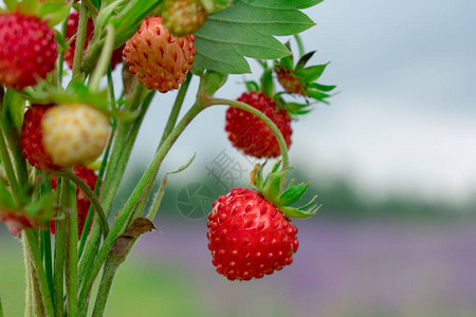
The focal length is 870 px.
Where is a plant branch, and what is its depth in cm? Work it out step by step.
Pixel: (88, 194)
Opposite edges: (65, 170), (108, 232)
Apparent span = √((108 − 65)² + (232 − 170)²) = 75 px
Actual span ≈ 1.1 cm
Distance = focal length × actual span ÷ apparent span = 870 × 1.1 ÷ 75 = 12.8 cm
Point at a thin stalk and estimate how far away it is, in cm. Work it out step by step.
Pixel: (96, 193)
Opposite edges: (79, 257), (114, 128)
Apparent span = √((114 − 79)² + (257 − 128)²) = 134 px
Actual span ≈ 2.2 cm
Distance = focal length × actual span ÷ apparent span = 870 × 2.2 ÷ 134 = 14.3 cm
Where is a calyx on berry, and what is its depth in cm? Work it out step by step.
Pixel: (282, 191)
Opposite edges: (254, 170), (312, 215)
Apparent span = √((312 − 254)² + (215 − 170)²) = 73 px
Actual span ≈ 1.2 cm
Distance = focal length × actual span ÷ apparent span = 870 × 1.2 ÷ 73 = 14.3 cm
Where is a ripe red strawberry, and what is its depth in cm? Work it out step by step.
Pixel: (256, 226)
Opposite edges: (221, 274), (292, 182)
Apparent span = √((292 − 221)² + (274 − 182)²) = 116 px
Actual span ≈ 1.9 cm
Distance = focal length × actual span ÷ apparent span = 870 × 1.9 ÷ 116 = 14.2 cm
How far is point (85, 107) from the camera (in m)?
0.104
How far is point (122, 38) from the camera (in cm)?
12.9
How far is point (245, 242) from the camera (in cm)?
14.1
